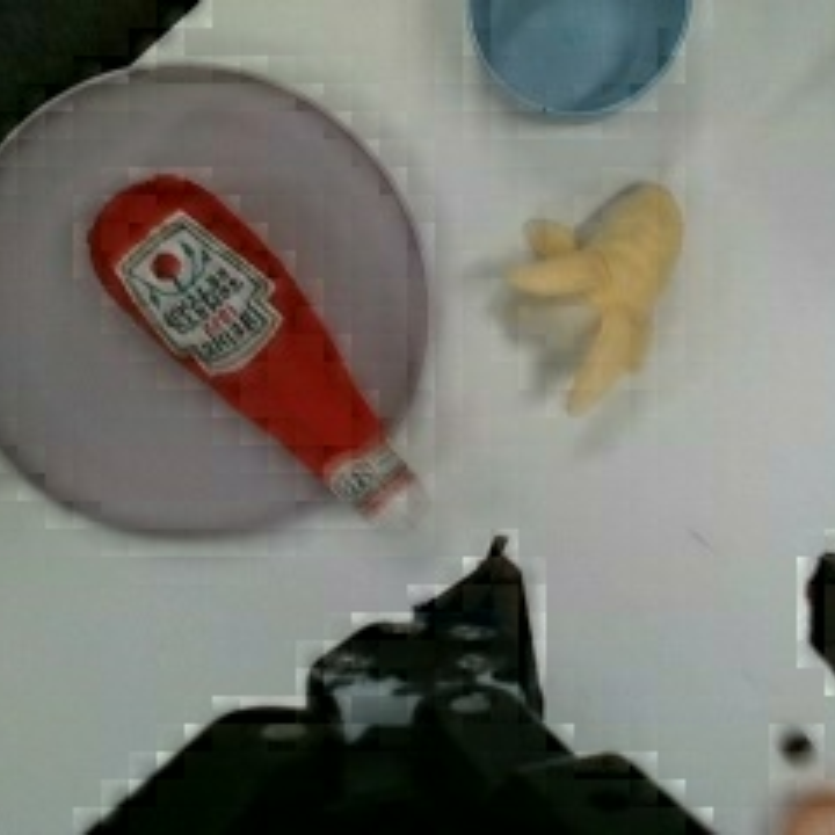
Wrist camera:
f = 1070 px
Q1. The length of the slim red ketchup squeeze bottle at column 241, row 339 is what in centimeters?
A1. The estimate for the length of the slim red ketchup squeeze bottle at column 241, row 339 is 20.6 cm.

Q2. How far is the round lilac-pink plate at column 40, row 419 from me, looking through this camera in centimeters?
A2. The scene depth at the round lilac-pink plate at column 40, row 419 is 54.8 cm.

Q3. Looking at this photo, what's the depth of the slim red ketchup squeeze bottle at column 241, row 339 in centimeters?
A3. The distance from the camera to the slim red ketchup squeeze bottle at column 241, row 339 comes out to 51.4 cm.

Q4. The slim red ketchup squeeze bottle at column 241, row 339: how wide in centimeters?
A4. The breadth of the slim red ketchup squeeze bottle at column 241, row 339 is about 6.1 cm.

Q5. What is the distance between the camera and the white tabletop at column 756, row 436 in centimeters?
A5. From the look of it, the white tabletop at column 756, row 436 is 55.8 cm from the camera.

